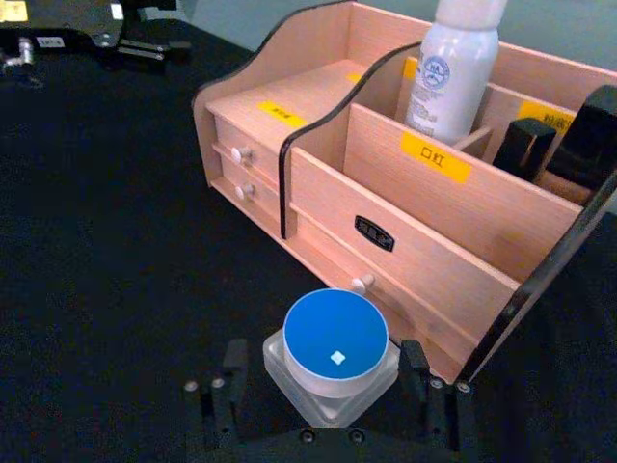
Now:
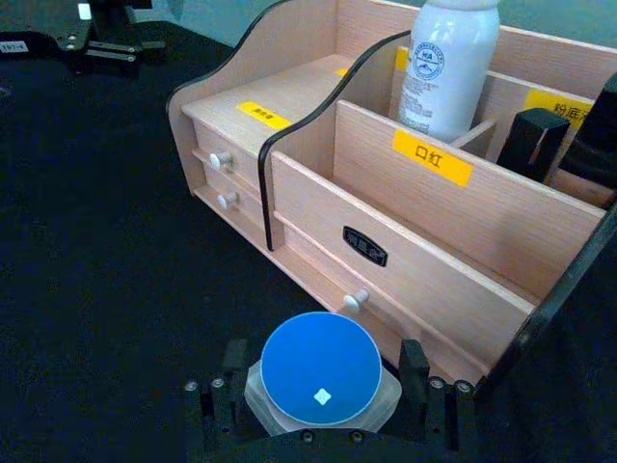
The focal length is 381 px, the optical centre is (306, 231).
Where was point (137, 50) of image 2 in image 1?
[165, 49]
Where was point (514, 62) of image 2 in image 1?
[510, 75]
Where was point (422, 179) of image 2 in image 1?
[426, 177]
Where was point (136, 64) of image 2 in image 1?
[163, 62]
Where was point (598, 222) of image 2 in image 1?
[576, 216]
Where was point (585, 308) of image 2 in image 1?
[566, 298]
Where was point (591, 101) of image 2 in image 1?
[574, 113]
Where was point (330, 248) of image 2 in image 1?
[341, 235]
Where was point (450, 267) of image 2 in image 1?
[450, 251]
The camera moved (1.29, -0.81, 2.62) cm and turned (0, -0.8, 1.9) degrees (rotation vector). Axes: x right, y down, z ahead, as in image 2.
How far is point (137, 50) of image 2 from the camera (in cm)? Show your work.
Match in image 1: (165, 49)
Lens distortion: small
Without the rotation = (165, 49) rotated by (0, 0.8, -1.9) degrees = (165, 55)
Shift in x = 165 - 137 = 28 px
Pixels from centre = 165 - 306 = -141 px
Depth = (focal length · move right - pixels from centre · move ahead) / shift = (381 · 1.29 - (-141) · 2.62) / 28 = (491.49 - (-369.42)) / 28 = 860.91 / 28 = 30.7 cm
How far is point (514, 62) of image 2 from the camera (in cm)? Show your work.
Match in image 1: (510, 75)
Lens distortion: small
Without the rotation = (510, 75) rotated by (0, 0.8, -1.9) degrees = (512, 67)
Shift in y = 67 - 62 = 5 px, too small to triangulate
Depth ≈ 25.8 cm
